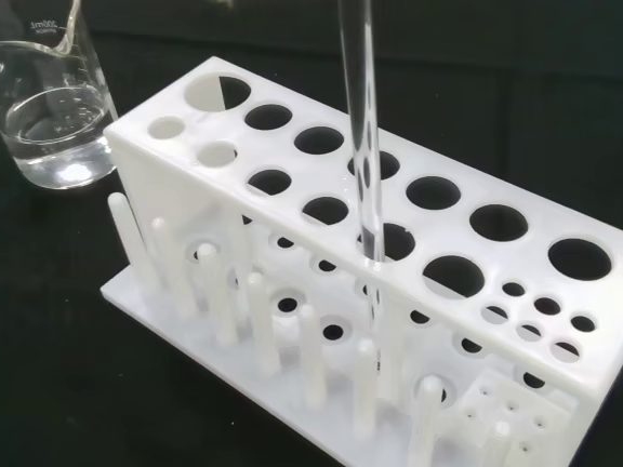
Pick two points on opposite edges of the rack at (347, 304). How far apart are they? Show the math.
Actual size ≈ 20.9 cm
Edge pixels: (109, 198), (599, 408)
Size in the image = √((599 − 109)² + (408 − 198)²) = 533 px
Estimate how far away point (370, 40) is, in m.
0.165
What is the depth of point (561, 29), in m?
0.497
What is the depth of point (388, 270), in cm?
23.1
